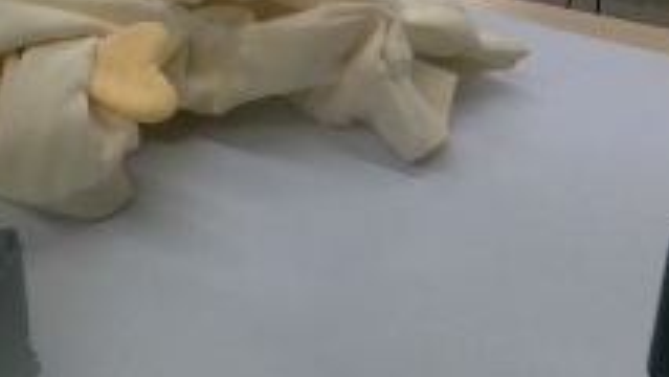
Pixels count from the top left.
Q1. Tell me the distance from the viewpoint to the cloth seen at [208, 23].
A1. 11.2 inches.

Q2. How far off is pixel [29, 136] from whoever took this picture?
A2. 8.7 inches.

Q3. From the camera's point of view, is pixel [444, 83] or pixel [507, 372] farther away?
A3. Pixel [444, 83].

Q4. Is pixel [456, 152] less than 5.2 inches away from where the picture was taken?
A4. No.

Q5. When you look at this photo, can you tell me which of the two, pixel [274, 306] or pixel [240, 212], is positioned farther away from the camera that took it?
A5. Pixel [240, 212].

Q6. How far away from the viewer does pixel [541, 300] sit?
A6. 9.0 inches.

